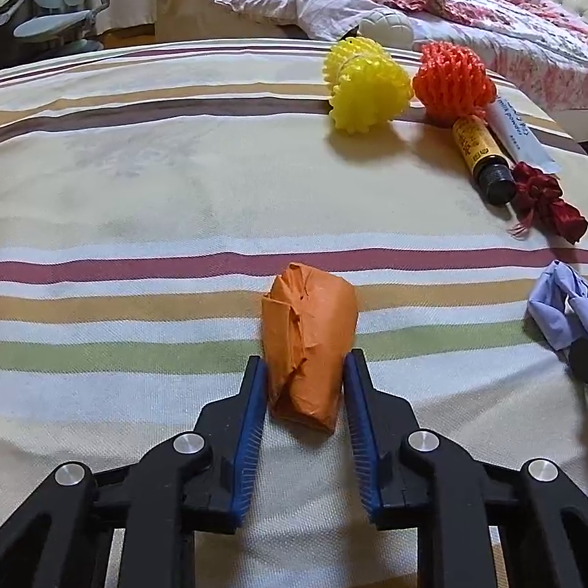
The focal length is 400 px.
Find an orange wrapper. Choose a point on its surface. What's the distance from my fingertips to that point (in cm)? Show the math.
Where the fingertips would meet: pixel (303, 373), depth ≈ 13.1 cm
Orange wrapper: pixel (307, 305), depth ≈ 12.5 cm
Ahead = object depth - fingertip depth = 12.5 - 13.1 = -0.6 cm
Right of the fingertips ≈ 0.1 cm
Down from the fingertips ≈ -2.3 cm
Total distance = √(ahead² + right² + down²) = √((-0.6)² + 0.1² + (-2.3)²) = 2.4 cm
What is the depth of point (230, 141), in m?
0.219
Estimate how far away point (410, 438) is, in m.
0.078
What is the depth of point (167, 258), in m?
0.157
